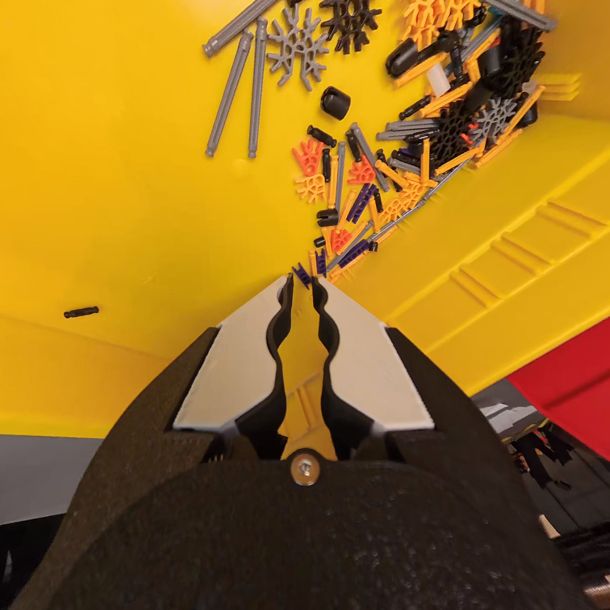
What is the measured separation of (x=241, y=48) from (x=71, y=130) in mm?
66

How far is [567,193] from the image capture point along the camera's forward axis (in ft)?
0.385

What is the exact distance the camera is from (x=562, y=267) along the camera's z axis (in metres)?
0.110

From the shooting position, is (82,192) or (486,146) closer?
(82,192)

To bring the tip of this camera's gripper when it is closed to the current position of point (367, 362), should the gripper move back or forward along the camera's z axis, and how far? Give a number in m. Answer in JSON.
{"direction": "back", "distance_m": 0.071}

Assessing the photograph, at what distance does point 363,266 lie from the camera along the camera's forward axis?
0.168m

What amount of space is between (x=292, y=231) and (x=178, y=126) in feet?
0.219

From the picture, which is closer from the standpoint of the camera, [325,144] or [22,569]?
[325,144]

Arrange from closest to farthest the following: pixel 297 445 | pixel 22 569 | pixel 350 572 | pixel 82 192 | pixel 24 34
pixel 350 572, pixel 24 34, pixel 82 192, pixel 297 445, pixel 22 569

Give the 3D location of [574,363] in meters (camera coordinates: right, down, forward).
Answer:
(0.139, 0.030, 0.132)

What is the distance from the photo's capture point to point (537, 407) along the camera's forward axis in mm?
137

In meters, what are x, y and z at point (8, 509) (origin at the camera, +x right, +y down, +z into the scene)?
(-0.292, 0.201, 0.252)

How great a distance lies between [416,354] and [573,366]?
0.113m

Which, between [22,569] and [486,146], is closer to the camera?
[486,146]

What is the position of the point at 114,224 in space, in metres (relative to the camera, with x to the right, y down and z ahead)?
(-0.085, -0.036, 0.114)

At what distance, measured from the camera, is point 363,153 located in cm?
12.5

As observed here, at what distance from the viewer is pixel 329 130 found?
0.115 m

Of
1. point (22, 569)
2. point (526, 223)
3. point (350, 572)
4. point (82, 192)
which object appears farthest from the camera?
point (22, 569)

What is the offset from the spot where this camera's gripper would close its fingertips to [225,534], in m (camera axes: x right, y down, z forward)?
(-0.013, 0.053, -0.110)

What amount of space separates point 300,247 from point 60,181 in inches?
4.18

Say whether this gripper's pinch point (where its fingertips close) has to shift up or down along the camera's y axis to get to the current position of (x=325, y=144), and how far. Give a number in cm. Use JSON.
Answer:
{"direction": "up", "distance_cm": 6.0}

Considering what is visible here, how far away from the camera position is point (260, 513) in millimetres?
46

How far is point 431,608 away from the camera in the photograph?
0.037 m

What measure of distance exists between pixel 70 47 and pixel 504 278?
184mm

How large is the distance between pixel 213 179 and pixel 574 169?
0.165 m

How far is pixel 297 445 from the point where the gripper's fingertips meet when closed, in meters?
0.099

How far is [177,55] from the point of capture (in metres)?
0.086
